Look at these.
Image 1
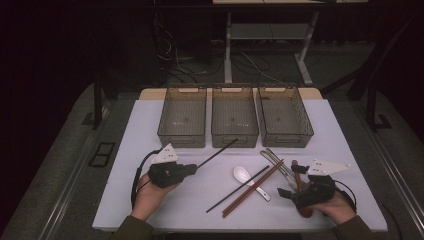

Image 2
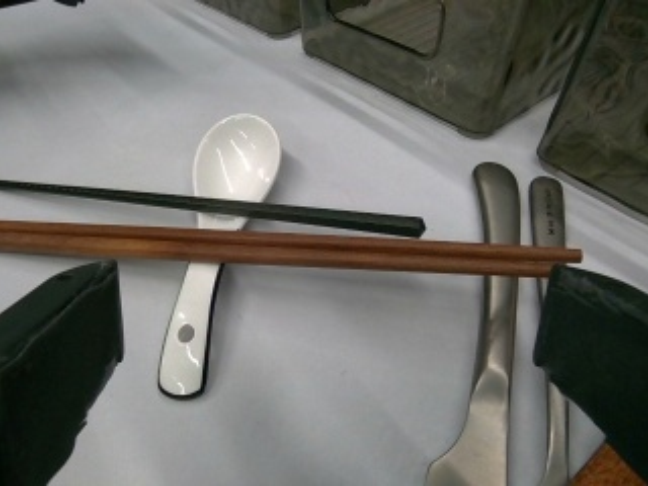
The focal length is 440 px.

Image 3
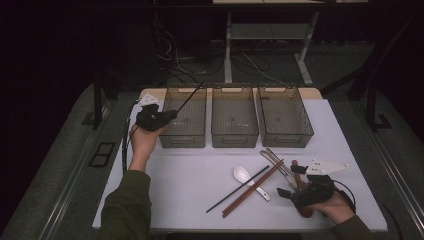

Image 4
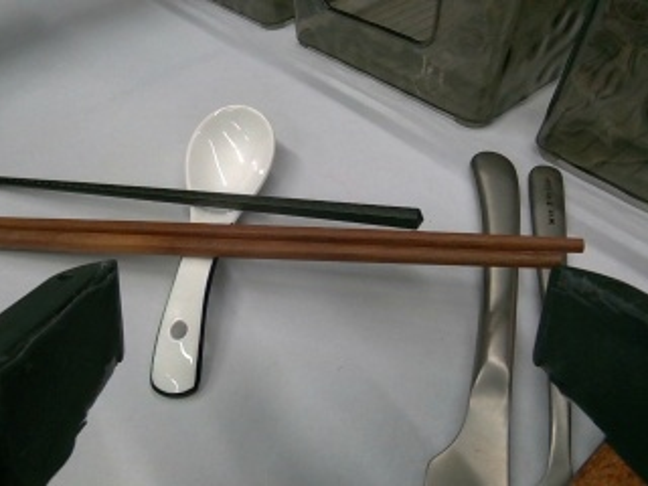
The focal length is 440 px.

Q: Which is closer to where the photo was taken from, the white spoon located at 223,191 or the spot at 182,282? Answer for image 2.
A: the spot at 182,282
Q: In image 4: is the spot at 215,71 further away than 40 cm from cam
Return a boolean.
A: false
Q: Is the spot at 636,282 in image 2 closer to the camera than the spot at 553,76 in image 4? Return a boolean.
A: true
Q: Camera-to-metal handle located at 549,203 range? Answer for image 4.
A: ~18.6 cm
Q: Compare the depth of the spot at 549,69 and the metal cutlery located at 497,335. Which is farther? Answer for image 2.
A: the spot at 549,69
